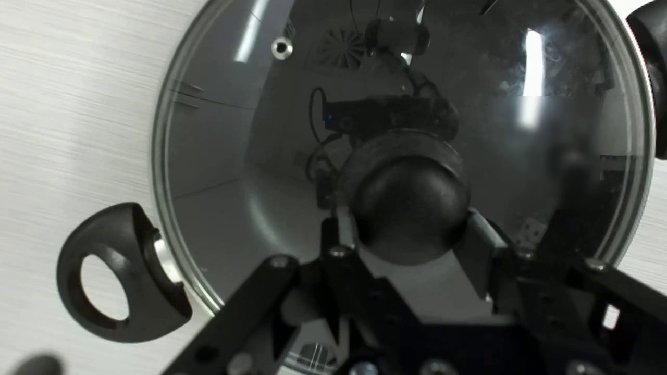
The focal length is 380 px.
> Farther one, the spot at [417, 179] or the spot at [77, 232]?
the spot at [77, 232]
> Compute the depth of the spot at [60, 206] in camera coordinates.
about 12.7 inches
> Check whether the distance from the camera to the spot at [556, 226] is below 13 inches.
yes
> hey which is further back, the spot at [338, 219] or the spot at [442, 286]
the spot at [442, 286]
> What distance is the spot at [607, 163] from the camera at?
about 8.0 inches
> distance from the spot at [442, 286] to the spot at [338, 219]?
about 3.8 inches
